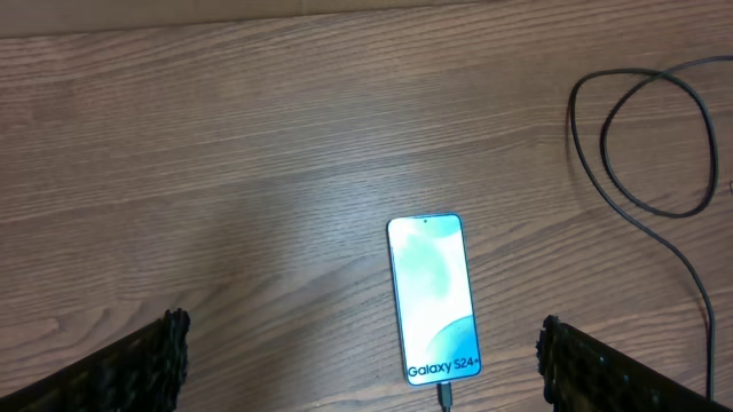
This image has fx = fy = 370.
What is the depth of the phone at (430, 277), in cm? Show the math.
Actual span ~ 15.6 cm
Edges: (422, 217), (444, 380)
Span in pixels = sqrt((444 - 422)**2 + (380 - 217)**2) = 164 px
Distance = focal length * actual span / span in pixels = 370 * 15.6 / 164 = 35.2 cm
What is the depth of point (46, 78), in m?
0.34
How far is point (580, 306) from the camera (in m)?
0.39
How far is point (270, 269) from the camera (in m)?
0.34
